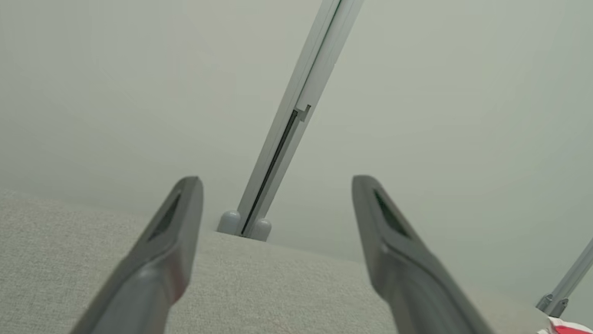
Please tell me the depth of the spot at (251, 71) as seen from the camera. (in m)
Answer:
About 0.683 metres.
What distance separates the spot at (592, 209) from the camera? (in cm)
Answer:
About 108.7 centimetres.
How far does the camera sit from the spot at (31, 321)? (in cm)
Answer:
About 24.0 centimetres.
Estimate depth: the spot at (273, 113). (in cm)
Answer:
About 73.0 centimetres.
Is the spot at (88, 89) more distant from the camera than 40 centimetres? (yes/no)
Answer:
Yes.
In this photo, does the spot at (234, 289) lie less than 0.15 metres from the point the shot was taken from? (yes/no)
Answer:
No.
